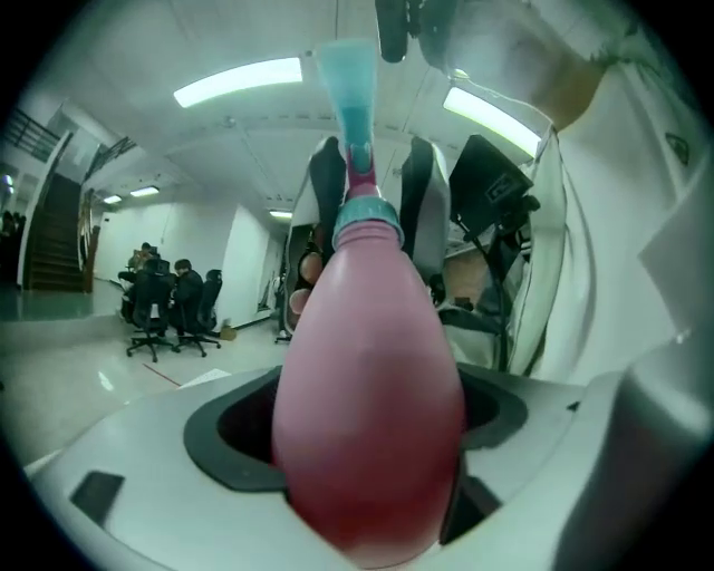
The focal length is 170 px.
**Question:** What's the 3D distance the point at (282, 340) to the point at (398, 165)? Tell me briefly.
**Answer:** The distance of the point at (282, 340) from the point at (398, 165) is about 332.6 cm.

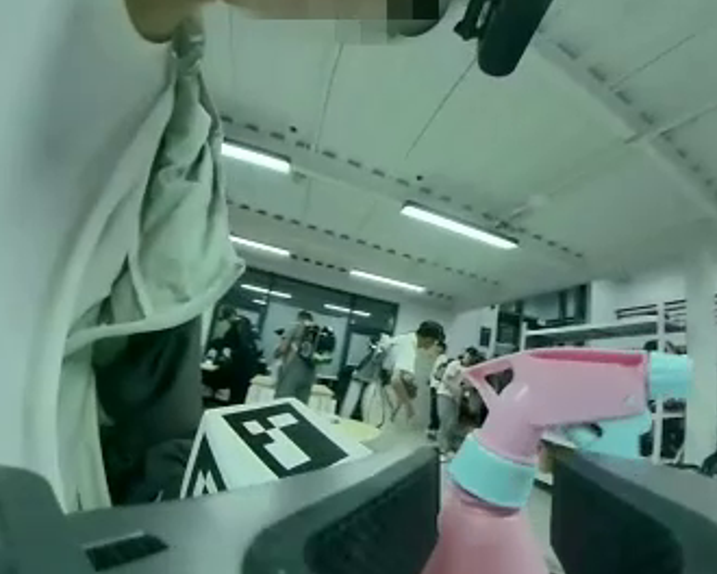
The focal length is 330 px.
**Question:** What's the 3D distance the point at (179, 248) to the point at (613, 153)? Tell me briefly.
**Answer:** The distance of the point at (179, 248) from the point at (613, 153) is about 252.4 cm.

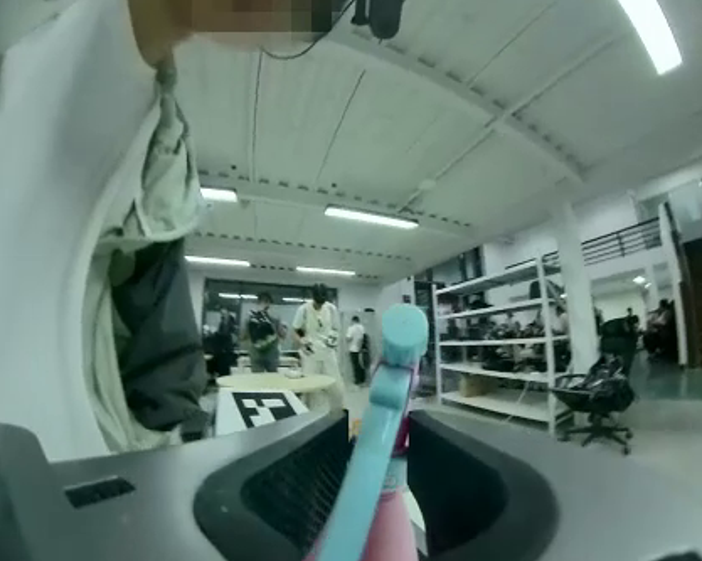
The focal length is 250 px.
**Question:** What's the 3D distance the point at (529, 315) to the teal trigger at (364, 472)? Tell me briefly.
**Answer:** The distance of the point at (529, 315) from the teal trigger at (364, 472) is about 359.7 cm.

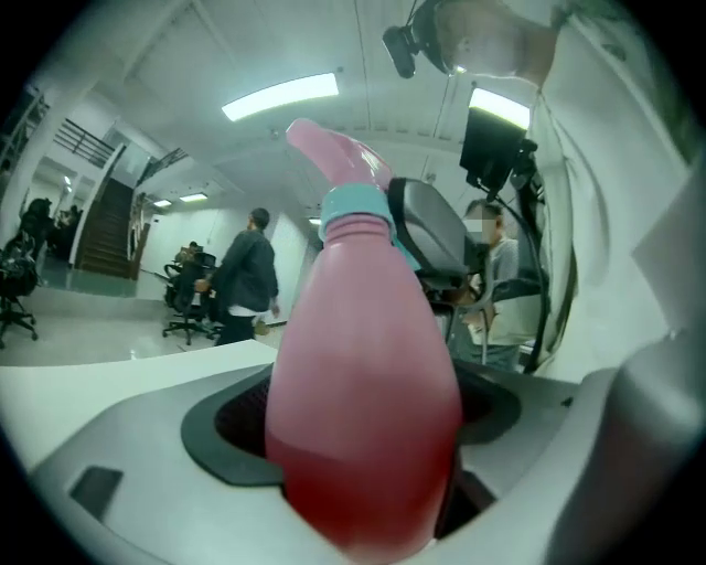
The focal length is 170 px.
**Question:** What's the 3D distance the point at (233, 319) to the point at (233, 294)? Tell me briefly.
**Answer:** The distance of the point at (233, 319) from the point at (233, 294) is about 19.8 cm.

